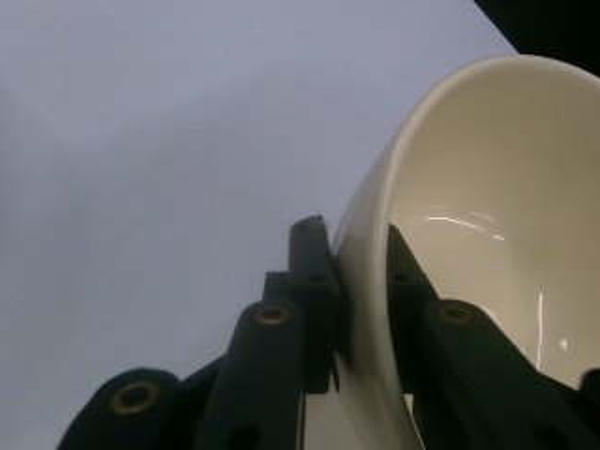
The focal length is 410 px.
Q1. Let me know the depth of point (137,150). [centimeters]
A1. 18.3 centimeters, roughly.

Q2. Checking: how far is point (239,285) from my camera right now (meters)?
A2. It's roughly 0.178 meters from the lens.

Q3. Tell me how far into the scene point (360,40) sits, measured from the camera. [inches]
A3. It's 11.0 inches away.

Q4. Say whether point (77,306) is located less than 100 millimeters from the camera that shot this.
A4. No

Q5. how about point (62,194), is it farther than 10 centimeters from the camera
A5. Yes

